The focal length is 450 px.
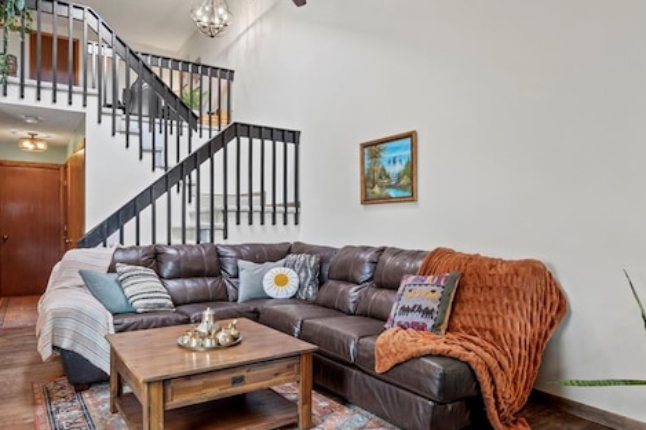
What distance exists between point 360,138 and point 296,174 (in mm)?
1033

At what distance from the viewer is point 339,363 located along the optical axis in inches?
113

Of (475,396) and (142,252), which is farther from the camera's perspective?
(142,252)

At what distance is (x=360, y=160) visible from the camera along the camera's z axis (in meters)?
4.43

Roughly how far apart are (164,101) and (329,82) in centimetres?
200

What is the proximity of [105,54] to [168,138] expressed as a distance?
139cm

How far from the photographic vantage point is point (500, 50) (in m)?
3.25

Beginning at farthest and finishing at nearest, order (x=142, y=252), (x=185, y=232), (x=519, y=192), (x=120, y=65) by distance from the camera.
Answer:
1. (x=120, y=65)
2. (x=185, y=232)
3. (x=142, y=252)
4. (x=519, y=192)

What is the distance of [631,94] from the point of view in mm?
2605

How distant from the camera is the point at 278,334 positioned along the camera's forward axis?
8.93ft

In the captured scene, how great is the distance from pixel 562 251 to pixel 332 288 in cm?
171

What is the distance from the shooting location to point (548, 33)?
9.77 feet

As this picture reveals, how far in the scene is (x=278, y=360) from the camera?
2.37m

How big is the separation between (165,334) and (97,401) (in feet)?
2.23

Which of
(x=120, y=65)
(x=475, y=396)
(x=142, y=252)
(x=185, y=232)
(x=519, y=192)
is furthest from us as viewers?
(x=120, y=65)

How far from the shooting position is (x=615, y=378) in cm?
263

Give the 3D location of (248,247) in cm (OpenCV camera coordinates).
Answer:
(-73, 32, 437)

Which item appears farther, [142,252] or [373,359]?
[142,252]

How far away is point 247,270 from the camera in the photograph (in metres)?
4.05

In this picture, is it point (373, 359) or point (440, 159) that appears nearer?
point (373, 359)

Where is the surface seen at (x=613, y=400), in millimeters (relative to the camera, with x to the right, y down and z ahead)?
(1645, 1055, 2634)

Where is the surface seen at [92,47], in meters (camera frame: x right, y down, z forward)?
(-2.83, -2.05, 5.42)

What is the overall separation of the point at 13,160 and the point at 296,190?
4.67 m
